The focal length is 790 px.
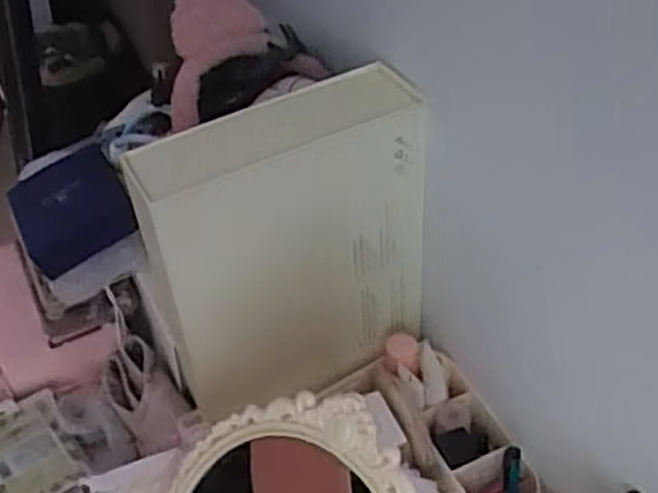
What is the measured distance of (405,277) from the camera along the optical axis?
58.0cm

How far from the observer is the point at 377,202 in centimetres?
52.5

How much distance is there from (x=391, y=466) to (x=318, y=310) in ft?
0.914

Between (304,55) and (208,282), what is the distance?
191 millimetres

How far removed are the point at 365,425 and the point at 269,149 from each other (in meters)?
0.193

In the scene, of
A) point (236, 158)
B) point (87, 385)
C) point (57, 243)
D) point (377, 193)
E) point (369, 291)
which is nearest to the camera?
point (236, 158)

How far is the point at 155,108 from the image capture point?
1.974ft

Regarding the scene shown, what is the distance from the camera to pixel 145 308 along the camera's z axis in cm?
65.6

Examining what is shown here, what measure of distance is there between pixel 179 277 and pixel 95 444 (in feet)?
0.642

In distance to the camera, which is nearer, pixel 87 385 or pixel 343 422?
pixel 343 422

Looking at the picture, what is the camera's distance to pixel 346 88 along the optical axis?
0.501 metres

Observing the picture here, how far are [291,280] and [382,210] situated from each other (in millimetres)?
84

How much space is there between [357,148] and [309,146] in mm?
36

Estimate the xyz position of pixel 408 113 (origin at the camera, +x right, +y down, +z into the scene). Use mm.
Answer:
(48, -81, 481)

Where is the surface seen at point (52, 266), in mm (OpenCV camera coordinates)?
(-225, 16, 631)

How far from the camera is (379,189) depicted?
51.7 cm

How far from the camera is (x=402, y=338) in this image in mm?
601

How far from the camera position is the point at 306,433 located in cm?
33.1

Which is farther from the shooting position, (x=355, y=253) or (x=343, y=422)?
(x=355, y=253)

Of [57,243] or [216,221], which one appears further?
[57,243]

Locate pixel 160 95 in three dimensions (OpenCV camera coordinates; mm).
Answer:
(-127, -114, 588)

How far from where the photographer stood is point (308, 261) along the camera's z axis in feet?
1.796

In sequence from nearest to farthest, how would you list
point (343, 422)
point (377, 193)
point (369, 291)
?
1. point (343, 422)
2. point (377, 193)
3. point (369, 291)
